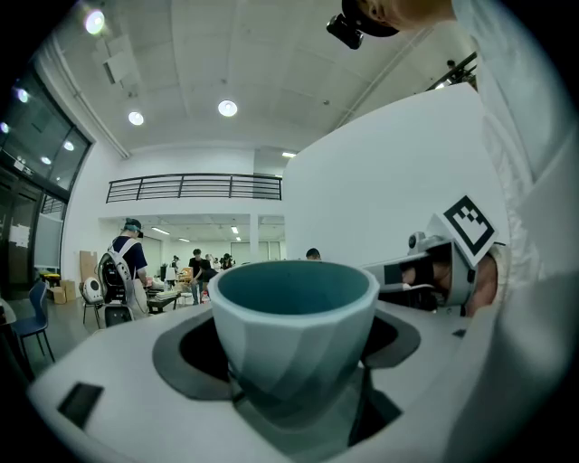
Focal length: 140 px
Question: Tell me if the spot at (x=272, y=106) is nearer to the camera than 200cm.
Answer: Nope

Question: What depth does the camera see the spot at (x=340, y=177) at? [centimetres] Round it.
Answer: That's 166cm.

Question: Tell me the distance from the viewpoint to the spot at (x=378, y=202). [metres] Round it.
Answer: It's roughly 1.17m from the lens.

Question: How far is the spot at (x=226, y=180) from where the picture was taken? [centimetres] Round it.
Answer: 376cm from the camera.

